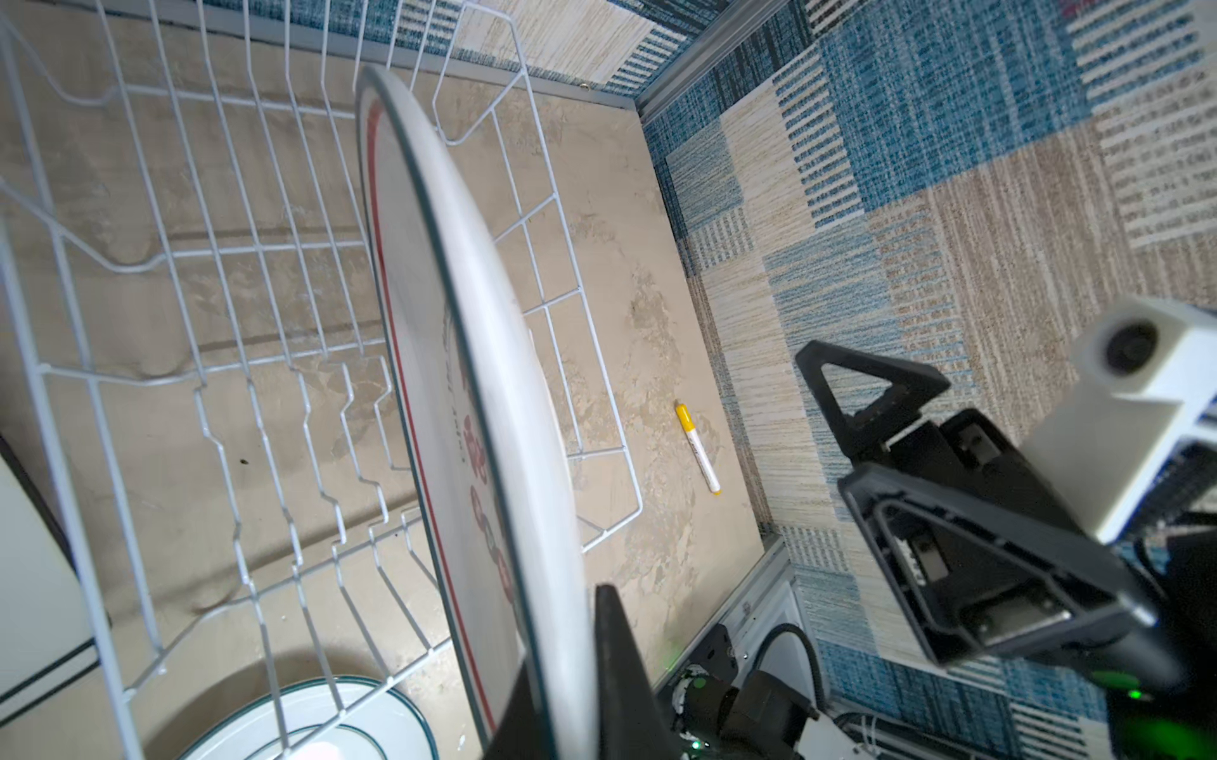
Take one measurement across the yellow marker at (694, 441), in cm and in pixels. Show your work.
Actual size ≈ 14.2 cm
Opposite edges: (678, 402), (717, 494)
Apparent size = √((717 - 678)² + (494 - 402)²) = 100 px
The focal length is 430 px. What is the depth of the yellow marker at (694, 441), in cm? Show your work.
Depth = focal length × actual size / apparent size = 430 × 14.2 / 100 = 61.1 cm
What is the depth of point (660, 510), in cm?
56.6
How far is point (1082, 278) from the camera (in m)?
0.420
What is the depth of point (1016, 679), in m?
0.539
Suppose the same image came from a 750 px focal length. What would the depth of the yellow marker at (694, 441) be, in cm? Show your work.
Depth = focal length × actual size / apparent size = 750 × 14.2 / 100 = 106.5 cm
